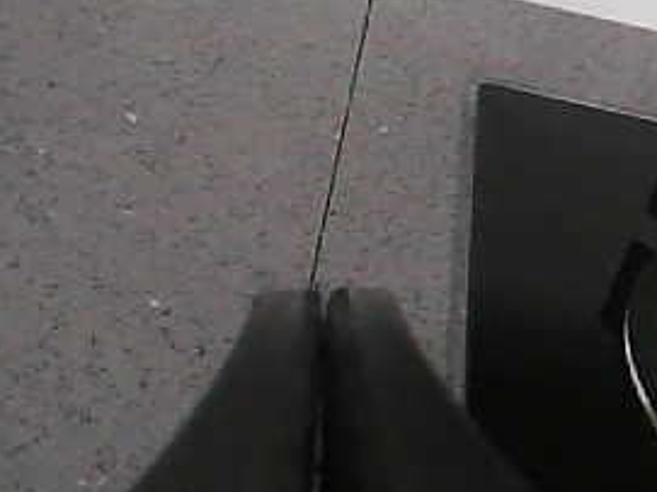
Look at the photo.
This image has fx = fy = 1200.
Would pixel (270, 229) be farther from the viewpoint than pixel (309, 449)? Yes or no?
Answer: yes
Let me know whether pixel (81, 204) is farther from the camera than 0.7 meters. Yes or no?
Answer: no
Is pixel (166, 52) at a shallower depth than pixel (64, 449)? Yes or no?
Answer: no
